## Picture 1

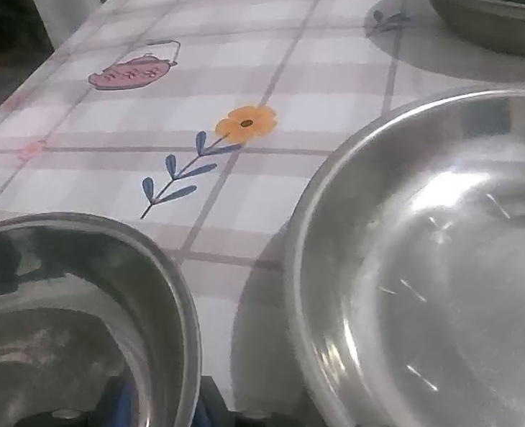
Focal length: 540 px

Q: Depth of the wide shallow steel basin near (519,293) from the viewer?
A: It's 19.0 centimetres away.
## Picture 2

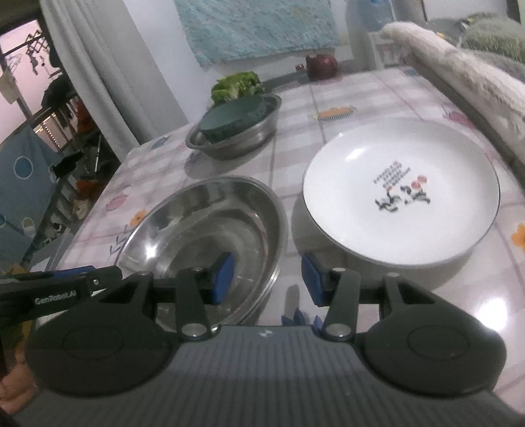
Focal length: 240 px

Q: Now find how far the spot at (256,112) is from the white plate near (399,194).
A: They're about 23.3 centimetres apart.
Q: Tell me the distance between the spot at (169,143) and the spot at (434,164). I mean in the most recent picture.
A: Just about 55.4 centimetres.
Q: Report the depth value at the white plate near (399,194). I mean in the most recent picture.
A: Maybe 20.4 centimetres.
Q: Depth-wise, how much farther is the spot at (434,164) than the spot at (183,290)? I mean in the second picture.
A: Roughly 13.7 centimetres farther from the camera.
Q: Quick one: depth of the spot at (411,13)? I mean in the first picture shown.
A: Estimated at 38.0 centimetres.
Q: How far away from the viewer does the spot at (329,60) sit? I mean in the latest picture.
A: It's 58.5 centimetres away.
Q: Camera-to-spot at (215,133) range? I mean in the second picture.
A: About 34.7 centimetres from the camera.
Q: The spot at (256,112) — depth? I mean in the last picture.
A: The spot at (256,112) sits about 34.6 centimetres away.
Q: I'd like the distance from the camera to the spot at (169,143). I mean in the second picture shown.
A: 56.5 centimetres.
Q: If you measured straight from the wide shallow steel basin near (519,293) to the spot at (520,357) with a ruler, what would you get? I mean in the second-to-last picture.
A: It comes to 2.8 centimetres.
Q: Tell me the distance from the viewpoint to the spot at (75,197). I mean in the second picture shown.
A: The spot at (75,197) sits about 194.5 centimetres away.
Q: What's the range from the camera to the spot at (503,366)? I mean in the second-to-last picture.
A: Estimated at 17.0 centimetres.
